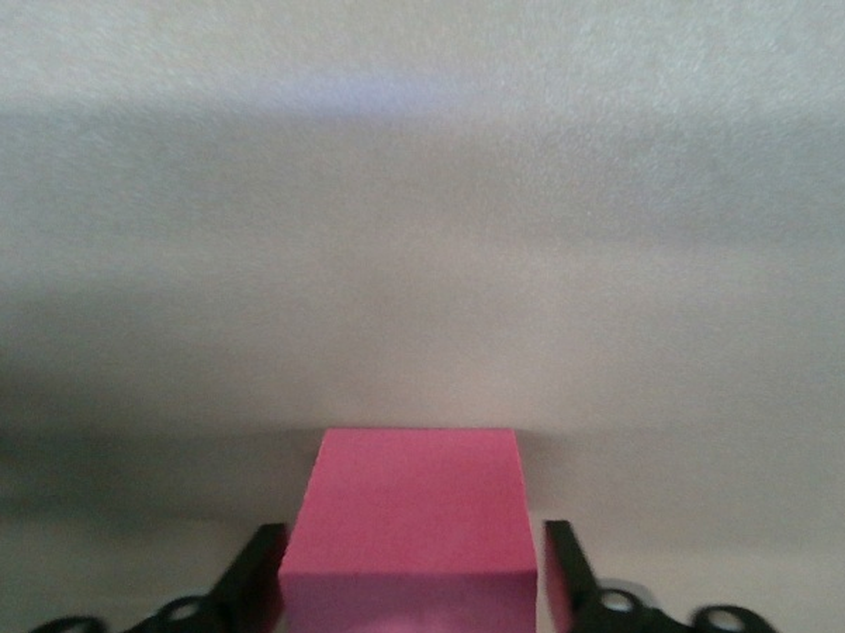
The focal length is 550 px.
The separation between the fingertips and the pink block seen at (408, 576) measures 49 mm.
